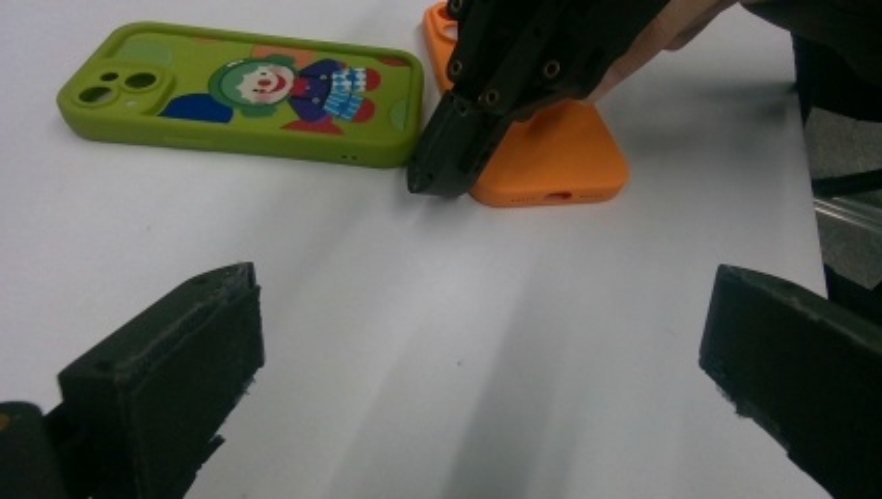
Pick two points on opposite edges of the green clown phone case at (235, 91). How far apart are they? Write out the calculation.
Actual size ~ 14.9 cm
Opposite edges: (73, 76), (419, 109)
Size in pixels = sqrt((419 - 73)**2 + (109 - 76)**2) = 348 px
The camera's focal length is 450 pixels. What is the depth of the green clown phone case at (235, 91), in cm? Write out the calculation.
Depth = focal length * actual size / size in pixels = 450 * 14.9 / 348 = 19.3 cm
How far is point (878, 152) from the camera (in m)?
1.43
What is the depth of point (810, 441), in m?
0.07
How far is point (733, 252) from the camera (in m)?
0.19
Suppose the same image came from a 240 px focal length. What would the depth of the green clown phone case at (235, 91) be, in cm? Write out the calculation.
Depth = focal length * actual size / size in pixels = 240 * 14.9 / 348 = 10.3 cm
